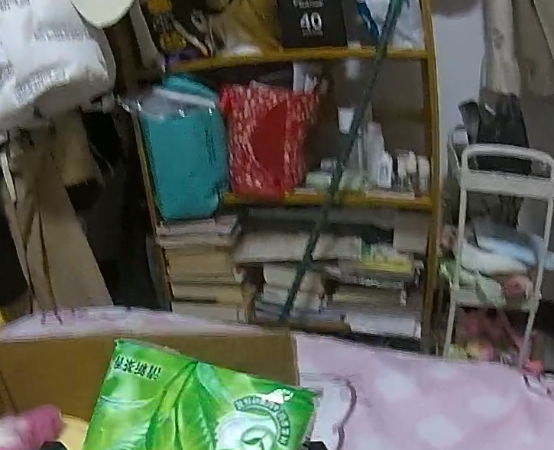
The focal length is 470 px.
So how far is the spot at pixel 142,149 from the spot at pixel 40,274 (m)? 0.425 metres or so.
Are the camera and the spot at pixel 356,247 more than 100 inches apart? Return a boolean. False
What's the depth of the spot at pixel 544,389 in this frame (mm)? Looks like 416 millimetres.
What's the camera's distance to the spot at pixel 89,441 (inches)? It's 3.7 inches away.
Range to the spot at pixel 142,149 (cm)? The camera is 106.7 centimetres from the spot at pixel 142,149.
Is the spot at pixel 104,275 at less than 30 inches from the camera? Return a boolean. False
